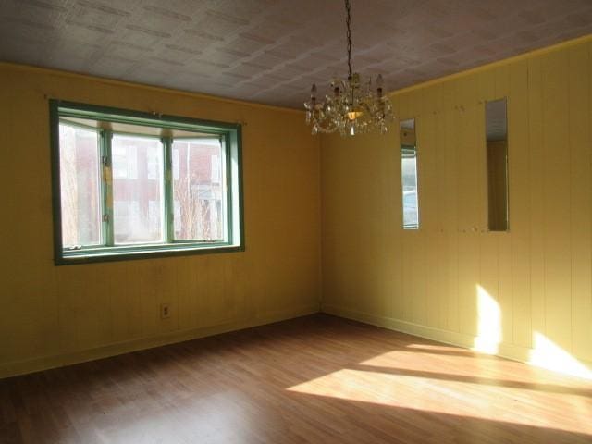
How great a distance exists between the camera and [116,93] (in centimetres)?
407

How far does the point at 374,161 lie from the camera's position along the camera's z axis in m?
4.86

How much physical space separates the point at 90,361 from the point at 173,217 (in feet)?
5.19

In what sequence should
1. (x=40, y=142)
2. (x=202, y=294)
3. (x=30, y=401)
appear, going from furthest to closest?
(x=202, y=294) → (x=40, y=142) → (x=30, y=401)

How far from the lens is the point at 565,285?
11.2 ft

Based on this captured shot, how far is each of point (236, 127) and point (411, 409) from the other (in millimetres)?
3300

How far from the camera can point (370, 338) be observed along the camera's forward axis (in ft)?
14.6

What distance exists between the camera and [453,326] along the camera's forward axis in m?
4.20

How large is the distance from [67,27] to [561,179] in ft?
12.2

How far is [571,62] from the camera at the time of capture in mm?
3342

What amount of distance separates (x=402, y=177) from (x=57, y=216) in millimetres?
3264

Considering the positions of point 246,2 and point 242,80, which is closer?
point 246,2

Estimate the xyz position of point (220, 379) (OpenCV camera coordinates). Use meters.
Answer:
(-0.58, 1.22, 3.41)

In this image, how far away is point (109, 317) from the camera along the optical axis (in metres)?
4.03

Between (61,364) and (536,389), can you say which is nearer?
(536,389)

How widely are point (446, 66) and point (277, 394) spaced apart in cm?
303

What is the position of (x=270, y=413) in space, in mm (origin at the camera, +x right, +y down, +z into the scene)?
(-164, 1229, 2838)

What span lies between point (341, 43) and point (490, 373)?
2760 mm

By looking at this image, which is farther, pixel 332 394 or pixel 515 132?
pixel 515 132

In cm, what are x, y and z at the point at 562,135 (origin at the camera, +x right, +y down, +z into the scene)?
(206, -67, 341)

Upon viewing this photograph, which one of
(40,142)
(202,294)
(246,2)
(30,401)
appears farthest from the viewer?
(202,294)

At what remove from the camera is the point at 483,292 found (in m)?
3.96

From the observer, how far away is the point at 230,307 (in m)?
4.80
